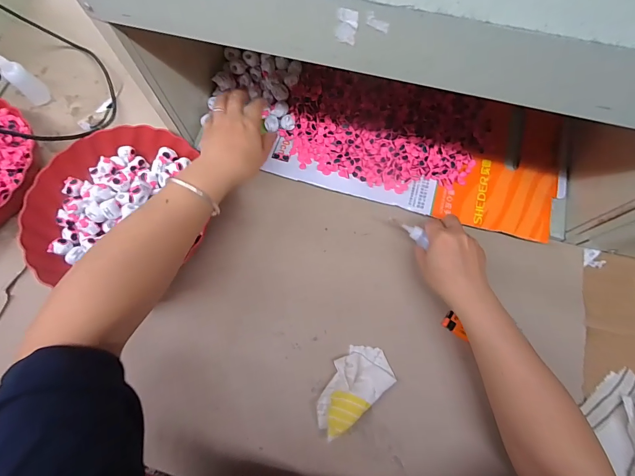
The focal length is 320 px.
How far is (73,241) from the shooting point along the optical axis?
441 millimetres

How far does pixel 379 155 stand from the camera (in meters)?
0.468

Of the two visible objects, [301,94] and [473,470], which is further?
[301,94]

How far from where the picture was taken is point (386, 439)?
14.93 inches

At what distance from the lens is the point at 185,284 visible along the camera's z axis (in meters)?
0.426

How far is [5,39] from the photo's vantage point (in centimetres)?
59.1

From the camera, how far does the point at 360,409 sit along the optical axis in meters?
0.370

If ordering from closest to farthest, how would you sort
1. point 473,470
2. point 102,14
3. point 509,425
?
point 102,14
point 509,425
point 473,470

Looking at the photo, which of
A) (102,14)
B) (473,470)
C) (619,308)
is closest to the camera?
(102,14)

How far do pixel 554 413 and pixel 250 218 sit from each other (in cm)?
40.3

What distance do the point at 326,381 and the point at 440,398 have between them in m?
0.140

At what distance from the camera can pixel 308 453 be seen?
14.69 inches

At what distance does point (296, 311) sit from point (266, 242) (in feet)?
0.341

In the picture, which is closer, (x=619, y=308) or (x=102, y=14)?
(x=102, y=14)

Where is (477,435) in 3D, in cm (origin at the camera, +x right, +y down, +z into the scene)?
(18.4, 22.7, 37.1)

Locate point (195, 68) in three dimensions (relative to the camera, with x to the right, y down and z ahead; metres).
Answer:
(-0.174, -0.242, 0.460)

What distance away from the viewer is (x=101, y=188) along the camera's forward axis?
43.1cm

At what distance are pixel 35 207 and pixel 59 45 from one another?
0.364 m

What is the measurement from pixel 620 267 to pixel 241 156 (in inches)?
20.79

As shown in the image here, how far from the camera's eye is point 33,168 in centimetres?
46.9

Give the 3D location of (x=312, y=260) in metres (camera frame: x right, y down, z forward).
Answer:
(-0.007, 0.031, 0.448)

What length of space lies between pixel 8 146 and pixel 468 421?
2.368 ft

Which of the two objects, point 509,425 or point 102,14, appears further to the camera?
point 509,425
